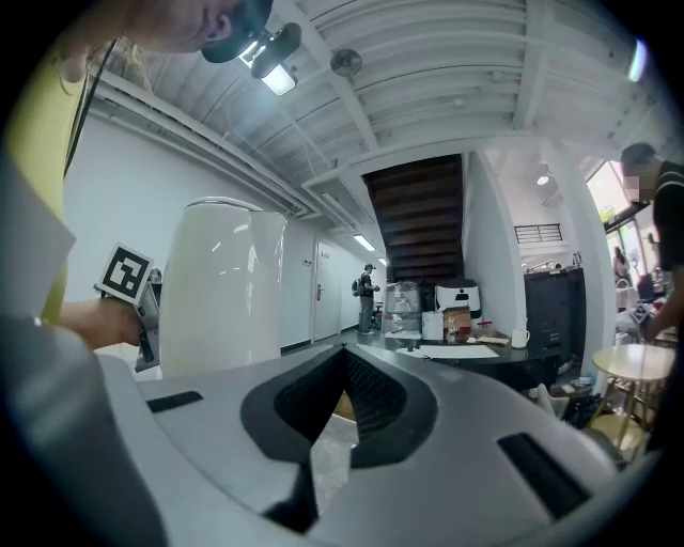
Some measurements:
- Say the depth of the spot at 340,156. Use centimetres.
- approximately 186.5 cm
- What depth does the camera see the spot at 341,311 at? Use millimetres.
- approximately 3975 mm
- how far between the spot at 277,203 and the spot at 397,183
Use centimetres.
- approximately 184.4 cm
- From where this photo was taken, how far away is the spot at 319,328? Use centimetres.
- approximately 312.8 cm
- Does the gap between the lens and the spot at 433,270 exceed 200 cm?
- yes
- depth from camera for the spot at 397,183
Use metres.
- approximately 2.033 m
